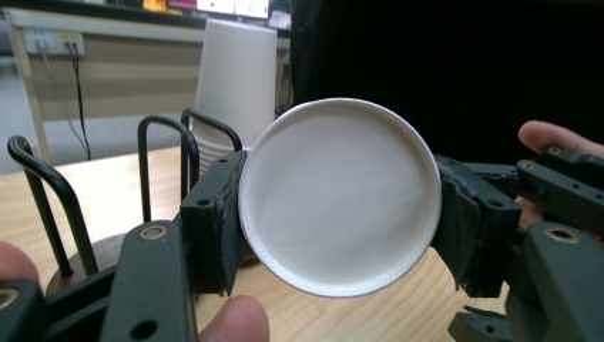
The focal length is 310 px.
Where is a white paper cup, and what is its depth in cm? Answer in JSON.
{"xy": [341, 183], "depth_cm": 9.5}
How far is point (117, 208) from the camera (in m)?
0.326
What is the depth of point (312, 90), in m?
1.460
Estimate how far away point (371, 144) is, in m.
0.095
